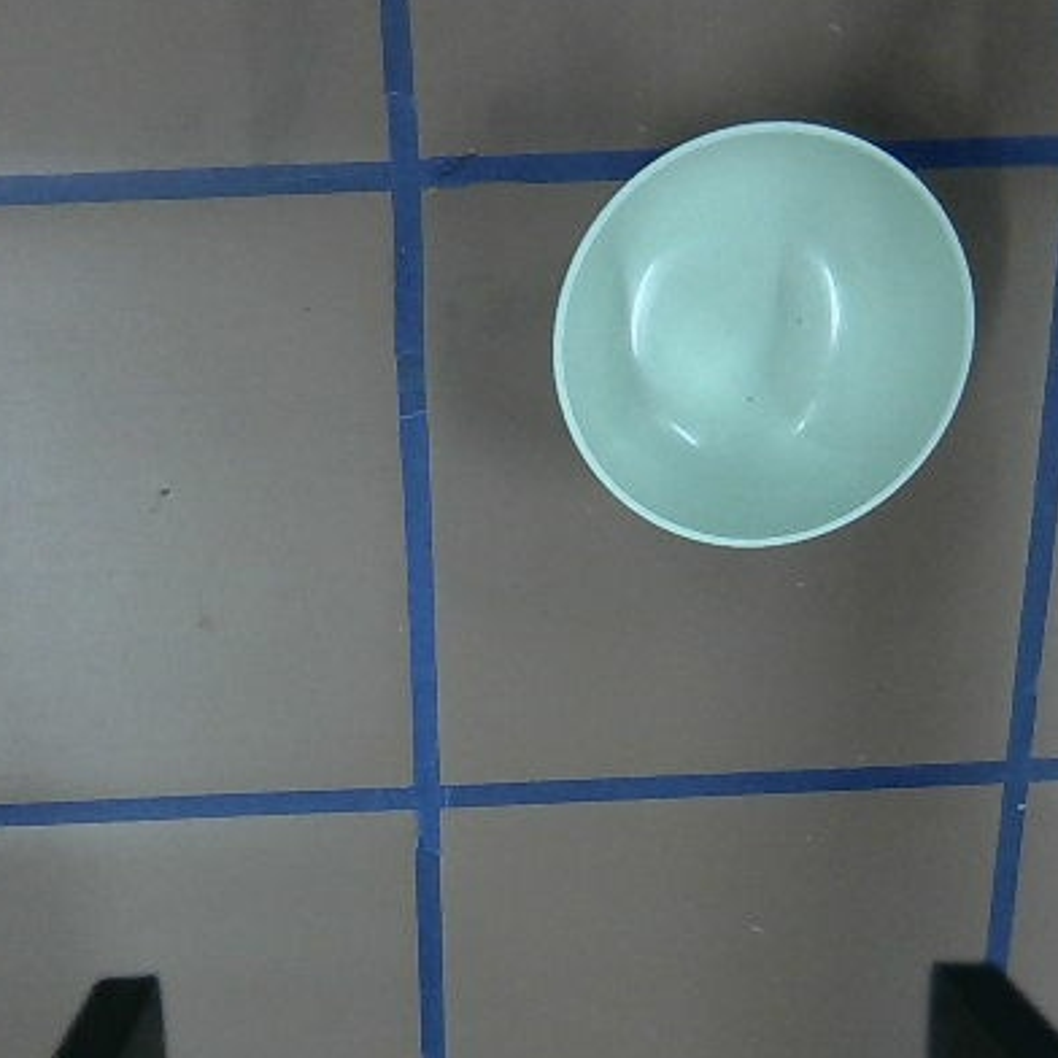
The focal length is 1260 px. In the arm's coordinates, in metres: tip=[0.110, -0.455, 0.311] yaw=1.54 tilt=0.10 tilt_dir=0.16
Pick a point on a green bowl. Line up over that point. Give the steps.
Green bowl: pixel (767, 314)
Going straight down, the gripper lands at: (461, 518)
Gap right in the picture ≈ 0.112 m
Gap up in the picture ≈ 0.074 m
Picture right, in the arm's axes = (cos(yaw), sin(yaw)) = (cos(1.54), sin(1.54)) = (0.031, 1.000)
Picture up, in the arm's axes = (-sin(yaw), cos(yaw)) = (-1.000, 0.031)
Move = gap right · picture right + gap up · picture up = 0.112 · (0.031, 1.000) + 0.074 · (-1.000, 0.031) = (-0.071, 0.114) m
Target = tip + move = (0.110, -0.455) + (-0.071, 0.114) = (0.039, -0.341) m
Length of the move = √((-0.071)² + 0.114²) = 0.134 m
Lined up to begin with (within 0.02 m)? 0.134 ≥ 0.02, so no
